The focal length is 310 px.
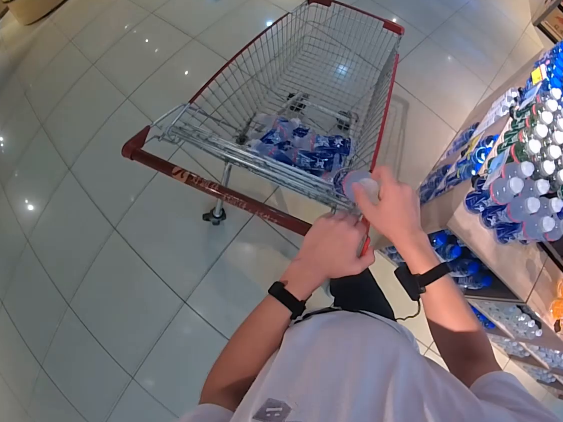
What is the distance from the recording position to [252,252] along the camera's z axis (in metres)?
1.52

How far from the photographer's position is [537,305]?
69.3 centimetres

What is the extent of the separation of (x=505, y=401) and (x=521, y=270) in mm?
662

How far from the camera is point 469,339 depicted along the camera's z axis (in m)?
0.37

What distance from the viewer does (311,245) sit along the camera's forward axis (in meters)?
0.49

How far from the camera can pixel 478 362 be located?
354 millimetres

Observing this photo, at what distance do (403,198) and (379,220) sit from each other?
2.17 inches

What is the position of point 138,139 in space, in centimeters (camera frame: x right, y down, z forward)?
(-32.1, -15.7, 61.5)

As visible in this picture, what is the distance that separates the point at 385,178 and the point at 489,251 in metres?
0.51

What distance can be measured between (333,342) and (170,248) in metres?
1.30

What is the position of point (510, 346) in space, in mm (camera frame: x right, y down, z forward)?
(1195, 734, 1185)

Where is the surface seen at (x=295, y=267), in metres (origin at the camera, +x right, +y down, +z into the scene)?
(0.022, 0.090, 0.486)

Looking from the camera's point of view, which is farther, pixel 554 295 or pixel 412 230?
pixel 554 295

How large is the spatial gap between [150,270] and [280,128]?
1.03m

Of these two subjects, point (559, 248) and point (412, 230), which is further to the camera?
point (559, 248)

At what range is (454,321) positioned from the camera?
0.40 meters

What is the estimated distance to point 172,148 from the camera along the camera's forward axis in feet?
5.14

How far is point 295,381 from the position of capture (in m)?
0.32

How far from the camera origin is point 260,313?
0.46 meters

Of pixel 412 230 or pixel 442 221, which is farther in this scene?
pixel 442 221

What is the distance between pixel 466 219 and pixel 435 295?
0.44 m
